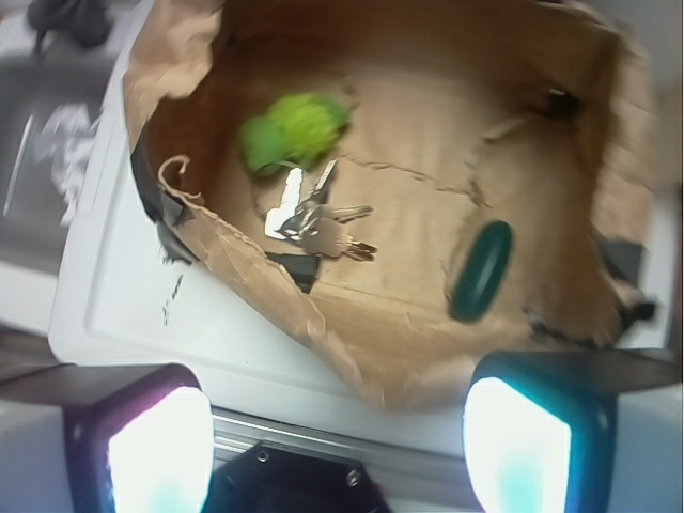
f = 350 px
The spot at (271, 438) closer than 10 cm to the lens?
no
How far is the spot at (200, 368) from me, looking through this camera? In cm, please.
23.9
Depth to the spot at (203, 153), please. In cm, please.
24.5
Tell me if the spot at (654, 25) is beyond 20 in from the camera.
no
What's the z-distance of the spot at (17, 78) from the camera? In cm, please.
27.3
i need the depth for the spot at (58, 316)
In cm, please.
23.9
